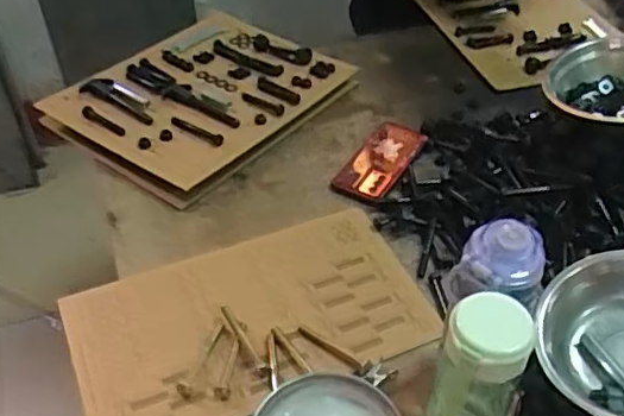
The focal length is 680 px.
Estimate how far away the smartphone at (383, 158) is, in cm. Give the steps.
Edge pixels: (410, 128), (350, 198)
Real size across the line of sight ~ 13.4 cm
Apparent size = sqrt((410 - 350)**2 + (198 - 128)**2) = 92 px
Distance = focal length * real size / apparent size = 680 * 13.4 / 92 = 99.0 cm
